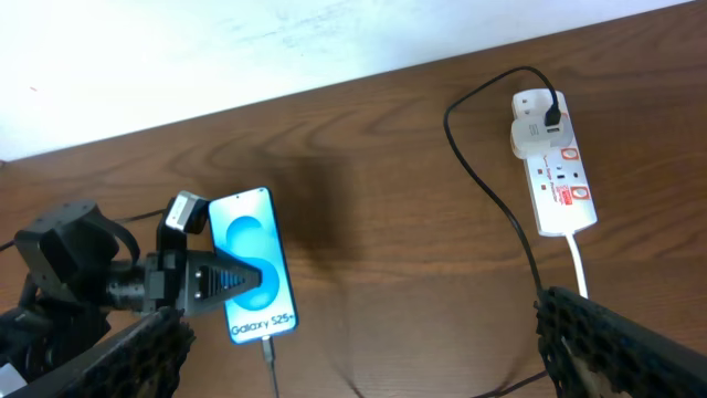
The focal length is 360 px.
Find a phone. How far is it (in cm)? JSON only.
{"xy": [261, 311], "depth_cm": 37.4}
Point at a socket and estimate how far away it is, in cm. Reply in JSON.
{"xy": [558, 184], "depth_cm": 45.2}
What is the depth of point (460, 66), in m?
0.58
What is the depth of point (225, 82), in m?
0.63
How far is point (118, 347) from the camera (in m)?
0.07
